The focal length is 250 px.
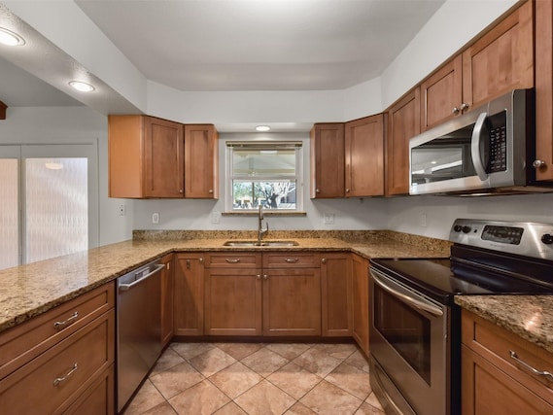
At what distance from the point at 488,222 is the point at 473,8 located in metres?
1.18

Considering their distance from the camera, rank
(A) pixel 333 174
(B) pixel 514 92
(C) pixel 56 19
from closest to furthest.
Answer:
(B) pixel 514 92 → (C) pixel 56 19 → (A) pixel 333 174

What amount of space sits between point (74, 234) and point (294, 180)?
2.62 meters

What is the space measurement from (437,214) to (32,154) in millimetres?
4204

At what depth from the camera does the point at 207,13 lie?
158 cm

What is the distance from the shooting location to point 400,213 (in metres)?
2.63

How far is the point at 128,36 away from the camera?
5.83 ft

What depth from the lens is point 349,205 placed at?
293 cm

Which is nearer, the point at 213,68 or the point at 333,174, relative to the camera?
the point at 213,68

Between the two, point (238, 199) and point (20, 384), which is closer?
point (20, 384)

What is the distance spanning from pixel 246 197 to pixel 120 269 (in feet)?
5.65

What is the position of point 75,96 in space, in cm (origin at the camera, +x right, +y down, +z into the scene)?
(-166, -91, 196)

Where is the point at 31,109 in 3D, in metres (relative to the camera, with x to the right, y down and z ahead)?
(-2.84, -1.14, 2.72)

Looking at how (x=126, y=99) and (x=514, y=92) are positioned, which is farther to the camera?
(x=126, y=99)

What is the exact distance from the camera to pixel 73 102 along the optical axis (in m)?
2.67

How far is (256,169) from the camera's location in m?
3.02

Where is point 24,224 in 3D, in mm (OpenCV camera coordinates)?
(-2876, 188, 2684)

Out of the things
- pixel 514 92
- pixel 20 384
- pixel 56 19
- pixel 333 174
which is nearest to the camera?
pixel 20 384

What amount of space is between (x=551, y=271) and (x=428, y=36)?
158 cm

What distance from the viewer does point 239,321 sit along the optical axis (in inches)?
91.0

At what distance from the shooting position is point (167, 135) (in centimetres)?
249

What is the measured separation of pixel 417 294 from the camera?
4.03ft

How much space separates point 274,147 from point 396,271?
202 centimetres
